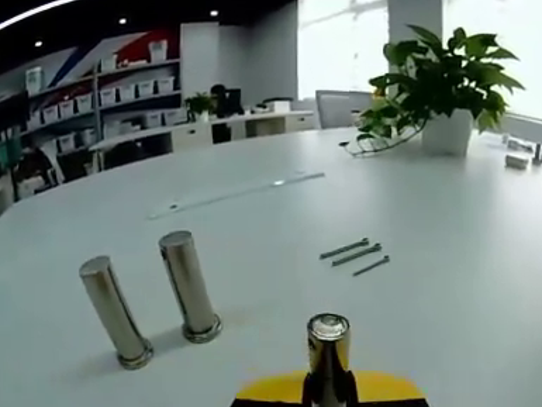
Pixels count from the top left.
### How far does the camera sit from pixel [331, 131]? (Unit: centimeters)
115.6 cm

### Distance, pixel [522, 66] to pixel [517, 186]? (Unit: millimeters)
2057 mm

